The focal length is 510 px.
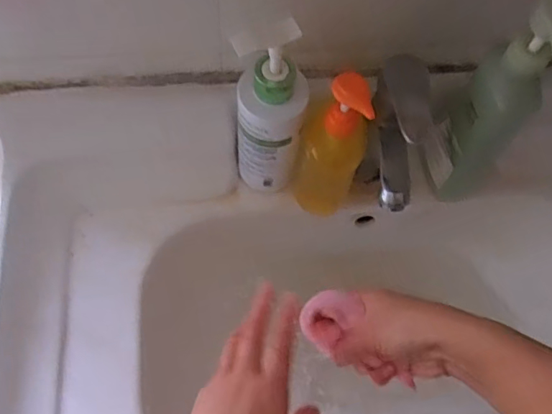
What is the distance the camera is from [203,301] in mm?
582

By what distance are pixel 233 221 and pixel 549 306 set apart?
38.0 centimetres

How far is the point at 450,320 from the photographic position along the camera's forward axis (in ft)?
1.258

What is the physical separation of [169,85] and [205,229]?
165 millimetres

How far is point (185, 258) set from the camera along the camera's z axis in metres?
0.580

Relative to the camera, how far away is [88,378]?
50.8cm

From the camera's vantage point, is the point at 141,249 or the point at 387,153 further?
the point at 141,249

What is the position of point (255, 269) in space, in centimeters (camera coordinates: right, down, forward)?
(-2.4, 7.4, 60.6)

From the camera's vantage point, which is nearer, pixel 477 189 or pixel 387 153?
pixel 387 153

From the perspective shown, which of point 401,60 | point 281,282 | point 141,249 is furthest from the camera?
point 281,282

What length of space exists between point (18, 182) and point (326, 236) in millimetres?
348

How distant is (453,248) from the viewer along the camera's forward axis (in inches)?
25.43

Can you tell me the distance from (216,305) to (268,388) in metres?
0.238

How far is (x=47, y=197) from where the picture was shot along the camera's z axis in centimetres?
53.3

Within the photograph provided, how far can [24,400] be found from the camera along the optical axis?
0.472 meters

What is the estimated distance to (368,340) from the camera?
0.396 metres

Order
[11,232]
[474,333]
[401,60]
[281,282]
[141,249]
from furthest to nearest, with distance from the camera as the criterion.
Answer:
1. [281,282]
2. [141,249]
3. [11,232]
4. [401,60]
5. [474,333]

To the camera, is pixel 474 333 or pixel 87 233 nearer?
pixel 474 333

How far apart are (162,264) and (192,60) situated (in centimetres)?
22.5

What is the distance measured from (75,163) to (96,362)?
0.685ft

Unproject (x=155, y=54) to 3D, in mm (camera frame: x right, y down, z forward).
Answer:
(-130, -165, 553)

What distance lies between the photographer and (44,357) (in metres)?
0.496

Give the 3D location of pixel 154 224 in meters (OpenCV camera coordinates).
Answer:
(-0.135, 0.020, 0.569)
